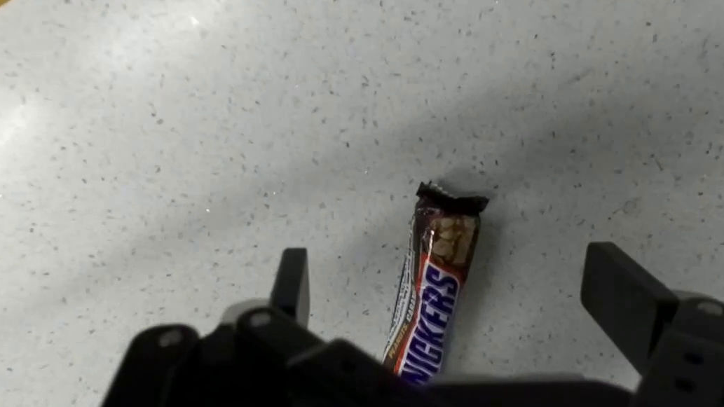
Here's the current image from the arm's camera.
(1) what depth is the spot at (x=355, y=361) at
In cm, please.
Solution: 9.1 cm
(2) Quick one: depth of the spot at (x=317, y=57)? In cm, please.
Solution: 23.9 cm
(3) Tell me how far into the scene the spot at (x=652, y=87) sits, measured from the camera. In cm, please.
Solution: 24.8 cm
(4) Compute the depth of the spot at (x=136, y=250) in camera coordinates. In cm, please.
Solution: 25.8 cm
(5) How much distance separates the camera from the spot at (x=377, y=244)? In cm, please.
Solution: 26.2 cm
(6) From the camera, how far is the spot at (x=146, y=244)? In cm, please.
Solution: 25.7 cm
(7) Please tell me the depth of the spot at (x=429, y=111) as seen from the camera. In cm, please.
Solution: 24.7 cm
